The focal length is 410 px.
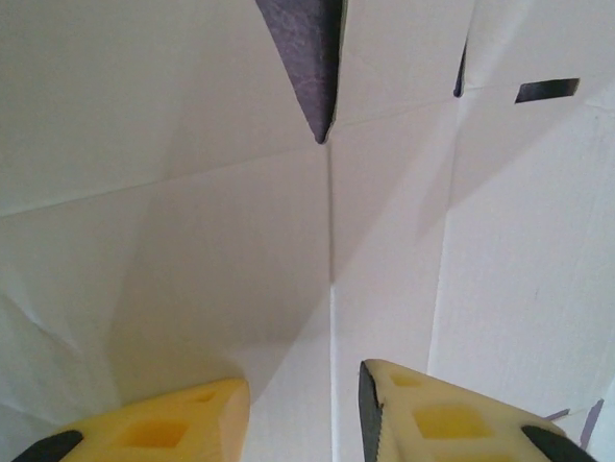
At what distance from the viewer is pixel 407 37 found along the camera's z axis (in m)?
0.083

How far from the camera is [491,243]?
0.122m

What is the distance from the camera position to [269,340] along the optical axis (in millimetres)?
93

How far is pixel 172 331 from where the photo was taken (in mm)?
77

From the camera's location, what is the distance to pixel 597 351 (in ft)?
0.581

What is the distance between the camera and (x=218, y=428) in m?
0.069

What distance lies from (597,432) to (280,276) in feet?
0.694

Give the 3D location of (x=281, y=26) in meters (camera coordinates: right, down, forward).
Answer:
(-0.004, -0.034, 0.068)

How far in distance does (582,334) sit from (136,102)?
18.3 cm

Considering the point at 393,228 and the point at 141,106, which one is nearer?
the point at 141,106

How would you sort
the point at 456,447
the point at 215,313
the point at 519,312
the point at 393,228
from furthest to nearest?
1. the point at 519,312
2. the point at 393,228
3. the point at 215,313
4. the point at 456,447

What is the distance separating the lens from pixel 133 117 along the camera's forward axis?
0.198 feet

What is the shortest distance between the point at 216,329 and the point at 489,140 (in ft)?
0.265

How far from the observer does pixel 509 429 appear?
64 millimetres

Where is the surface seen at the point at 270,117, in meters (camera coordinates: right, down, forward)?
(-0.007, -0.020, 0.073)

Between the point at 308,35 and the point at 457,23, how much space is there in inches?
1.49

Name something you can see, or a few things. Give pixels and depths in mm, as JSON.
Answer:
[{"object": "card", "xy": [175, 241], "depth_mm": 71}]

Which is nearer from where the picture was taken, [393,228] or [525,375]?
[393,228]
